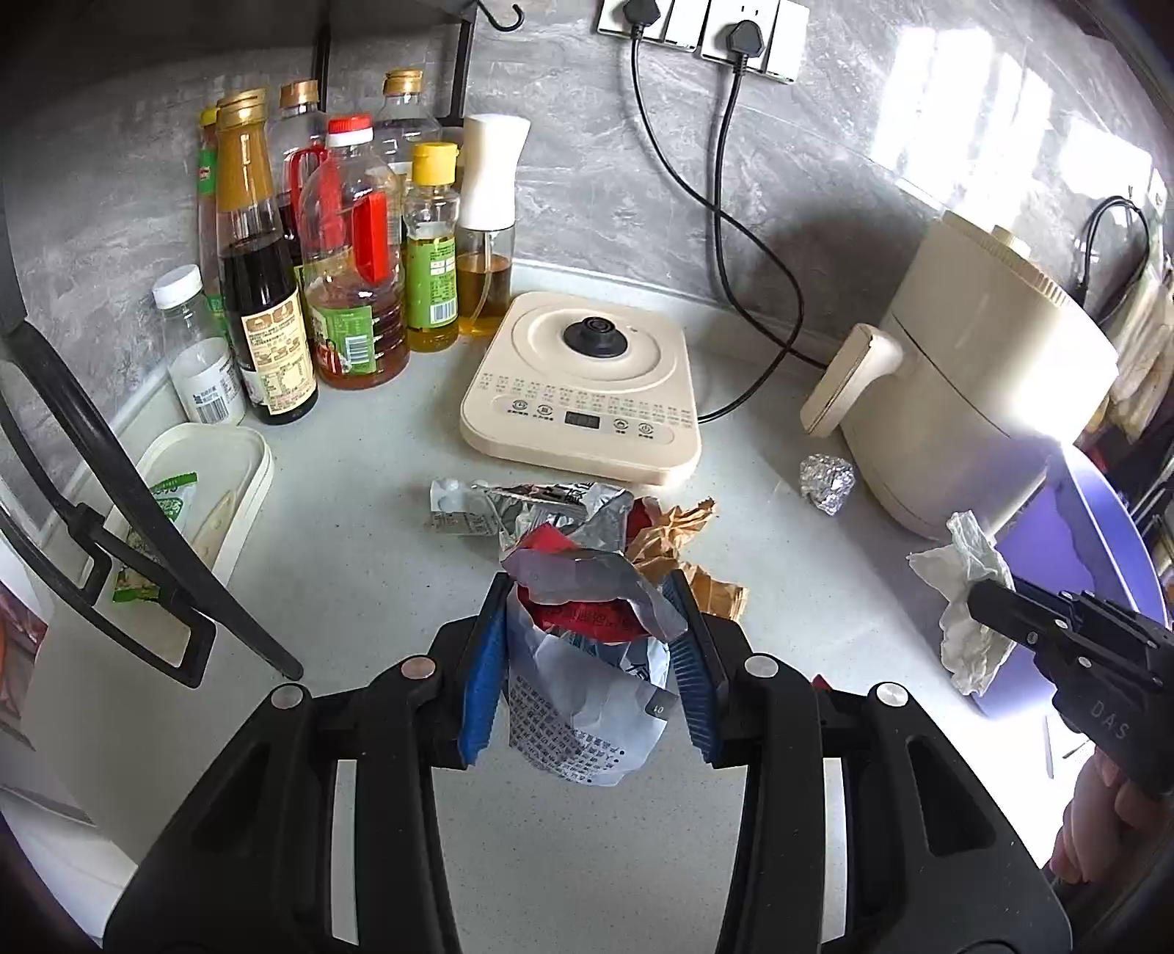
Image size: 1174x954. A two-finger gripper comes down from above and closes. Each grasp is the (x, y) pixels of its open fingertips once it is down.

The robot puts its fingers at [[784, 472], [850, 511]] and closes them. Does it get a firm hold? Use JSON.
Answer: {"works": true}

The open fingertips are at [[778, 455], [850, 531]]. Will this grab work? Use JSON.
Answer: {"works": true}

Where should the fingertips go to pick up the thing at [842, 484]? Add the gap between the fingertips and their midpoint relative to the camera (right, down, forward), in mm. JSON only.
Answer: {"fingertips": [[787, 462], [849, 517]], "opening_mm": 70, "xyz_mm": [187, 16, 330]}

